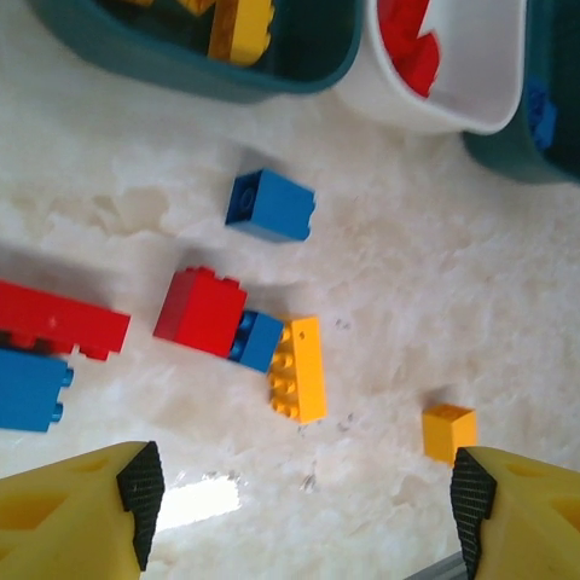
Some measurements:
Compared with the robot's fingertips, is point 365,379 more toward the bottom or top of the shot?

Top

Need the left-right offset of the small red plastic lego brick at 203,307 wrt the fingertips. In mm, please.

Left 53 mm

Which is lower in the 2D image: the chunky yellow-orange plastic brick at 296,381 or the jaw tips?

The jaw tips

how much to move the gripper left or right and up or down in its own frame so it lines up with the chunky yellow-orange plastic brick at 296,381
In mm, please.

Left 6 mm; down 98 mm

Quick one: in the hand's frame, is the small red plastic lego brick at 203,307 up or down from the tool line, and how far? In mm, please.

Down 42 mm

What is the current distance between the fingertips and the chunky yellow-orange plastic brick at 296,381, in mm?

190 mm

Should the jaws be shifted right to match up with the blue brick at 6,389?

No

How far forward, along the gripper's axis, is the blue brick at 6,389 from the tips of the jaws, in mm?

86 mm

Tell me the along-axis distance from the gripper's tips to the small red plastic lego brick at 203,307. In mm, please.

147 mm

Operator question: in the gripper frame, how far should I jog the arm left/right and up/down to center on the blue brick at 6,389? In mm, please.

Left 124 mm; down 48 mm

